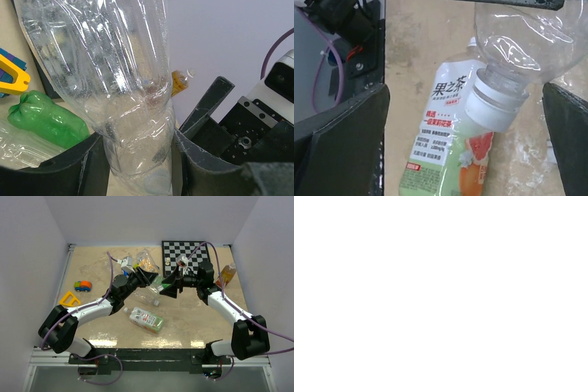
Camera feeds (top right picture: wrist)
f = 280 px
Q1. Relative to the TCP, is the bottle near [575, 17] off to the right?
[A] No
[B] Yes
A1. B

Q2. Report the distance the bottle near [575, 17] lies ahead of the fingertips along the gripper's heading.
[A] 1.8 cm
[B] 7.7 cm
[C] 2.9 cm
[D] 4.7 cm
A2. A

